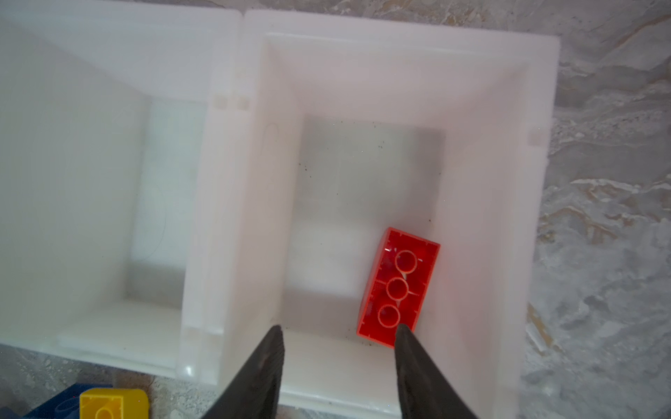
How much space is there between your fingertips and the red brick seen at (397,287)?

approx. 6.1 centimeters

